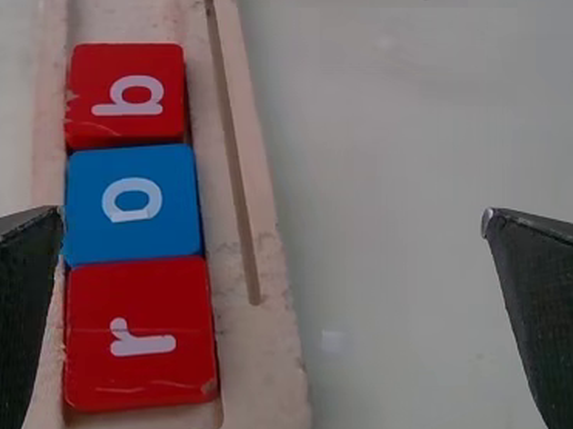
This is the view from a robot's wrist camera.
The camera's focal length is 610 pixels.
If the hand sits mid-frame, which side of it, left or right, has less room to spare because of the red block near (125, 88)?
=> left
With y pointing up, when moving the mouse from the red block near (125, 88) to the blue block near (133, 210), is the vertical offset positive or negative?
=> negative
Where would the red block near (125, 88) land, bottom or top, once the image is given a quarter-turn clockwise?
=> top
